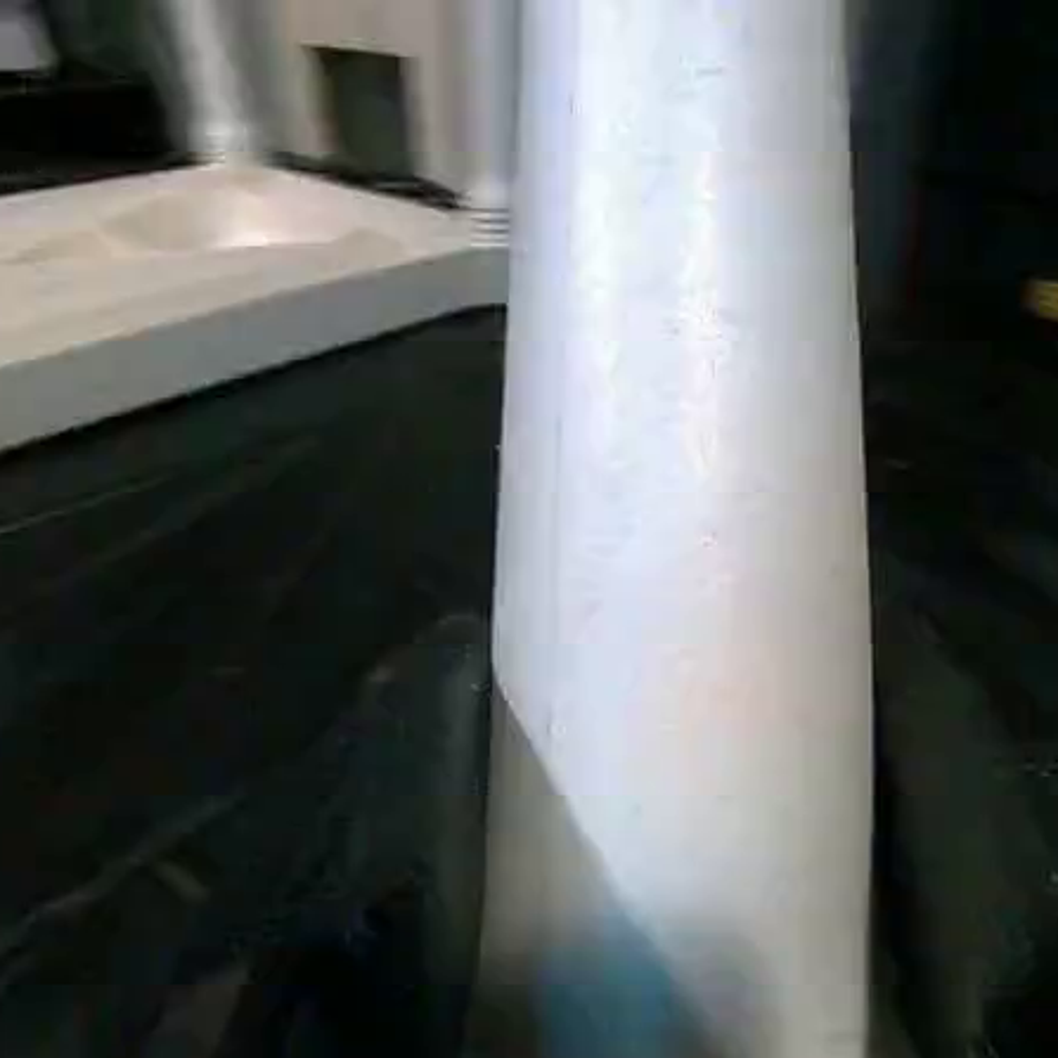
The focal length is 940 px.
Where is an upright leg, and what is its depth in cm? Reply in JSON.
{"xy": [685, 521], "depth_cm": 8.6}
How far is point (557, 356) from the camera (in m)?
0.096
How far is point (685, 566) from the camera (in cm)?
8.5
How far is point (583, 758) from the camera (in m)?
0.083
